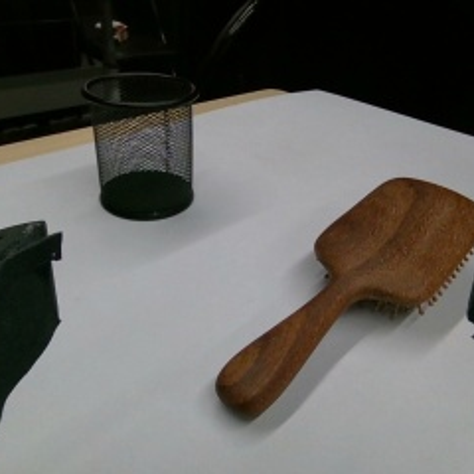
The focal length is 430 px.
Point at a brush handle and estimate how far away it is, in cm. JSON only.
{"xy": [257, 374], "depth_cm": 21.0}
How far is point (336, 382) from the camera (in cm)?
23.5
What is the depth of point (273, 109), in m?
0.62
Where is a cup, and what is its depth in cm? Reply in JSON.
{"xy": [147, 119], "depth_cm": 31.0}
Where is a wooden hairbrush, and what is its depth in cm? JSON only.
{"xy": [394, 251], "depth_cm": 26.8}
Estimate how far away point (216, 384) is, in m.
0.21
